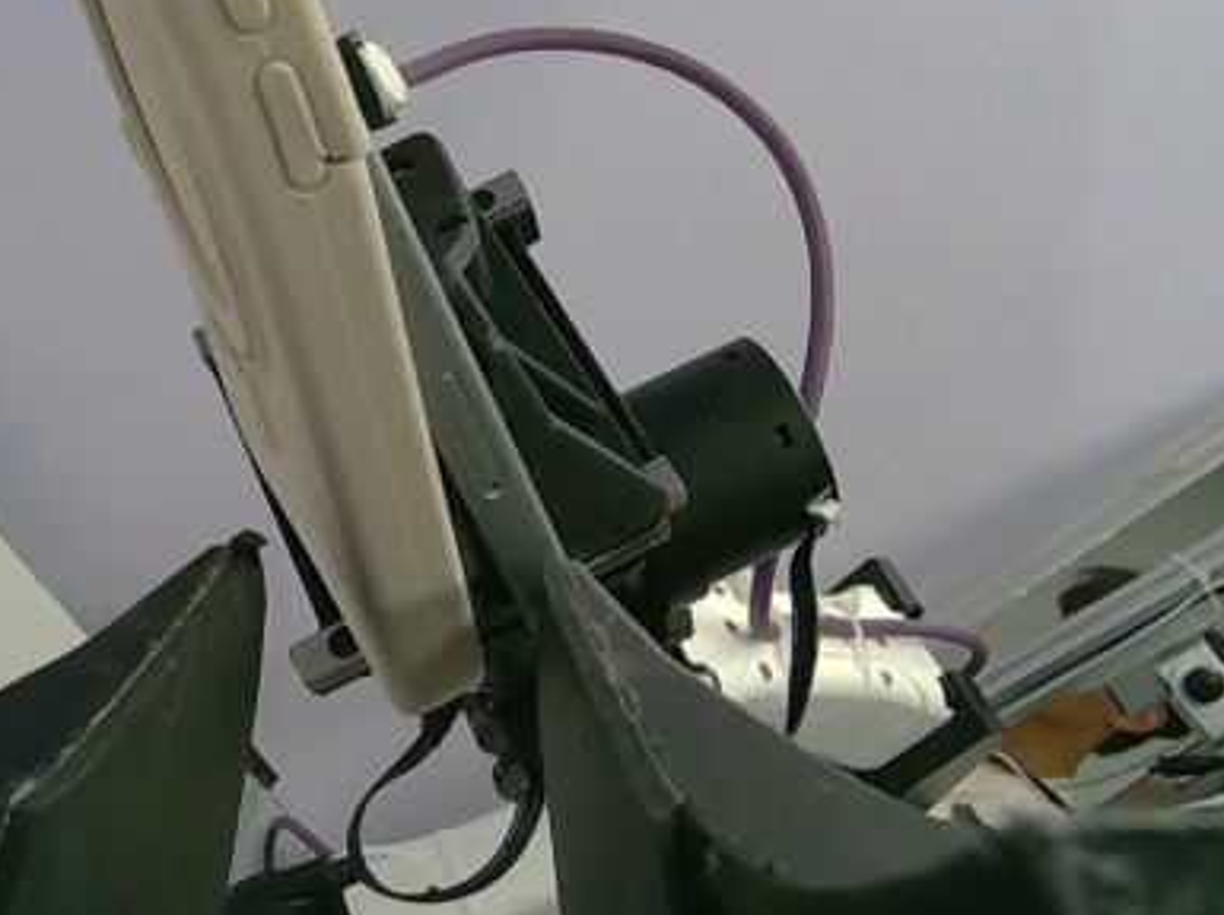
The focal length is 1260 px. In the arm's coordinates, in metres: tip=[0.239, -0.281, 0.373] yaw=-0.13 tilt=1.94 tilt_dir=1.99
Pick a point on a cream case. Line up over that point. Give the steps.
Cream case: pixel (268, 138)
Going straight down, the gripper lands at: (393, 580)
Error right in the image ≈ -0.047 m
Error up in the image ≈ -0.028 m, after correcting for the viewing angle (in raw pixels, the point is above the landing spot)
Image right, in the arm's axes = (cos(yaw), sin(yaw)) = (cos(-0.13), sin(-0.13)) = (0.992, -0.130)
Image up, in the arm's axes = (-sin(yaw), cos(yaw)) = (0.130, 0.992)
Move = error right × image right + error up × image up = -0.047 × (0.992, -0.130) + (-0.028) × (0.130, 0.992) = (-0.050, -0.022) m
Target = tip + move = (0.239, -0.281) + (-0.050, -0.022) = (0.189, -0.303) m
Length of the move = √((-0.050)² + (-0.022)²) = 0.055 m
Lined up to begin with (within 0.02 m)? 0.055 ≥ 0.02, so no
